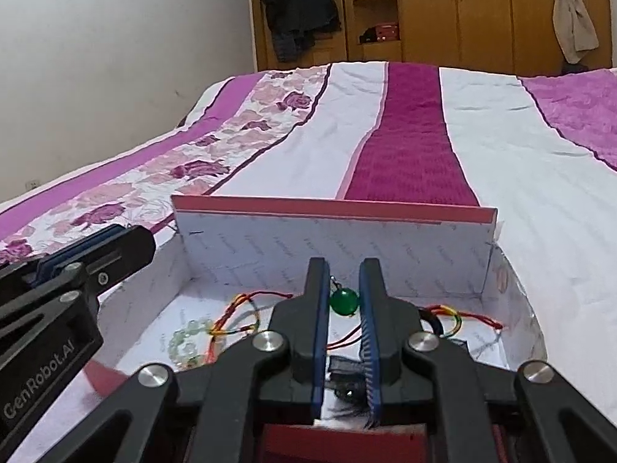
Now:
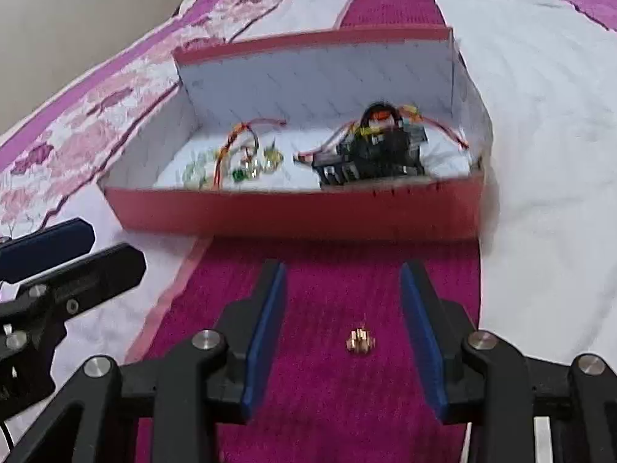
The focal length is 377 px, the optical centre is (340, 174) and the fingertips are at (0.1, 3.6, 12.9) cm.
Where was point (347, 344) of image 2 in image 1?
out of view
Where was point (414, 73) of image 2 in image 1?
[446, 256]
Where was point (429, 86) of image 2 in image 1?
[461, 270]
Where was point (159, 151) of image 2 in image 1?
[143, 305]
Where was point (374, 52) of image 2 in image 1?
[404, 231]
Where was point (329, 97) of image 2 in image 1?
[346, 274]
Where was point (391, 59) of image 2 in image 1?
[423, 239]
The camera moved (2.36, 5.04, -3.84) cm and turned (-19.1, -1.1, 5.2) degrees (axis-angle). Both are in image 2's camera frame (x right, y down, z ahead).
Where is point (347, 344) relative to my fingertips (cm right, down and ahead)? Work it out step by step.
Same point in image 1: out of view, so can't triangulate
Depth: about 17.3 cm
Right of the camera: about 0.3 cm
Down from the camera: about 8.4 cm
Offset = (right, down, depth) - fingertips = (0.3, 8.4, 17.3) - (0.1, 3.6, 12.9) = (0.2, 4.8, 4.4) cm
Would the fingertips close on that exact spot? no
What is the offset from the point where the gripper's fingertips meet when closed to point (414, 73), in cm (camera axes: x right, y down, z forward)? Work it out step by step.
Same point in image 1: (446, 256)
Lens distortion: too large to triangulate
Depth: about 31.9 cm
Right of the camera: about 6.5 cm
Down from the camera: about -8.9 cm
Offset = (right, down, depth) - fingertips = (6.5, -8.9, 31.9) - (0.1, 3.6, 12.9) = (6.4, -12.5, 19.0) cm
Would the fingertips close on that exact spot? no
